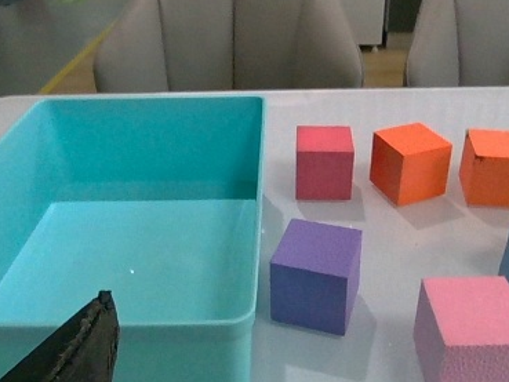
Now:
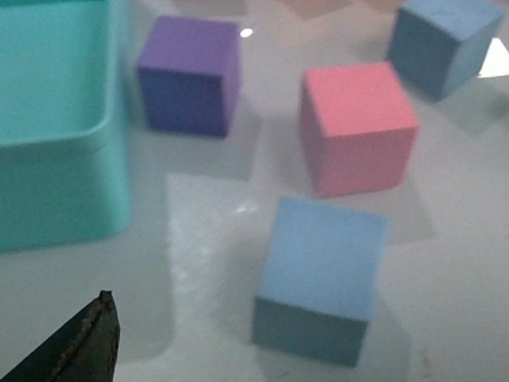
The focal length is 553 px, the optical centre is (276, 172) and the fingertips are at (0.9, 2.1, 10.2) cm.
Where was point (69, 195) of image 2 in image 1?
[201, 378]
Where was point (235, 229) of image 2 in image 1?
out of view
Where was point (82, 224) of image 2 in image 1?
out of view
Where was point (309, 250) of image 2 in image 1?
out of view
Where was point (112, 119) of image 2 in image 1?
[254, 310]
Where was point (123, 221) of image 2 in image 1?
out of view
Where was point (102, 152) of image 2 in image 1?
[240, 341]
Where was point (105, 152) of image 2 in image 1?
[242, 341]
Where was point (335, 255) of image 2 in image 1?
out of view
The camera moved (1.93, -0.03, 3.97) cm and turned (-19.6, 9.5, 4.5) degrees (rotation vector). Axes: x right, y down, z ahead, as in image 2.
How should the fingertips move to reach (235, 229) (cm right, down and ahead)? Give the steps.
Match in image 1: out of view, so can't triangulate
Depth by eye ≈ 35.1 cm
Right of the camera = (x - centre x) · depth / focal length = (235 - 276) · 35.1 / 553 = -2.6 cm
Down from the camera = (y - centre y) · depth / focal length = (229 - 172) · 35.1 / 553 = 3.6 cm
Offset = (right, down, depth) - fingertips = (-2.6, 3.6, 35.1) - (0.9, 2.1, 10.2) = (-3.5, 1.5, 24.9) cm
Between the fingers? no
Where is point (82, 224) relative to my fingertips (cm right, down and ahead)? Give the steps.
Match in image 1: out of view, so can't triangulate
Depth by eye ≈ 32.0 cm
Right of the camera = (x - centre x) · depth / focal length = (82 - 276) · 32.0 / 553 = -11.2 cm
Down from the camera = (y - centre y) · depth / focal length = (224 - 172) · 32.0 / 553 = 3.0 cm
Offset = (right, down, depth) - fingertips = (-11.2, 3.0, 32.0) - (0.9, 2.1, 10.2) = (-12.1, 0.9, 21.8) cm
Between the fingers? no
